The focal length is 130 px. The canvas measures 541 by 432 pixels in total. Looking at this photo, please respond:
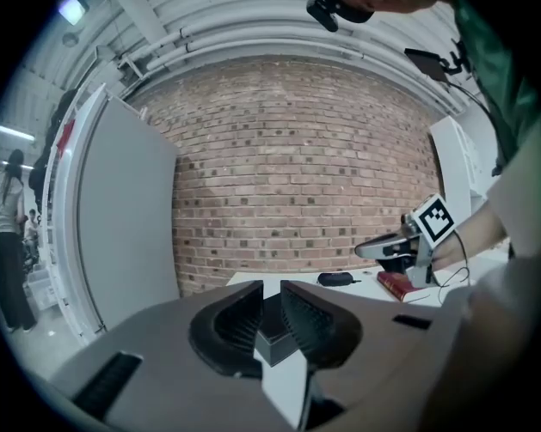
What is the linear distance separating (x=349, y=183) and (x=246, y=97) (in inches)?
35.48

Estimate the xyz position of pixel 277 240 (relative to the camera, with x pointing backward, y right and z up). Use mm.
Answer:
(-696, 37, -136)

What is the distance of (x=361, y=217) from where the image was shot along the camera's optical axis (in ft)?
2.21

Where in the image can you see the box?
(273, 337)

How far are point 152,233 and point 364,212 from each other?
3.806 feet

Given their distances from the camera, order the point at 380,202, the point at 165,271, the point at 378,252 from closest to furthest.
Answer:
1. the point at 378,252
2. the point at 165,271
3. the point at 380,202

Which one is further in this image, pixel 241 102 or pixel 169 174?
pixel 241 102

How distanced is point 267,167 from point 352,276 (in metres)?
0.70

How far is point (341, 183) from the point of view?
68.1cm

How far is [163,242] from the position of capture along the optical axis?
58.5cm

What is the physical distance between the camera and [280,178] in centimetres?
69.7

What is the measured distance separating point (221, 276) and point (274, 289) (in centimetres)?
35.8

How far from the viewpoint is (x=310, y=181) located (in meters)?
0.69

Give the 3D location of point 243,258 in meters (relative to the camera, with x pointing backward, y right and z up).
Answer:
(-0.703, -0.150, -0.238)

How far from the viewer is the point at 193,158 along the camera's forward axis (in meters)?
0.72

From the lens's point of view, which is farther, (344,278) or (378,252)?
(344,278)

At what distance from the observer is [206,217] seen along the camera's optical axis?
0.71 metres

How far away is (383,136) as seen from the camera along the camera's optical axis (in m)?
0.67
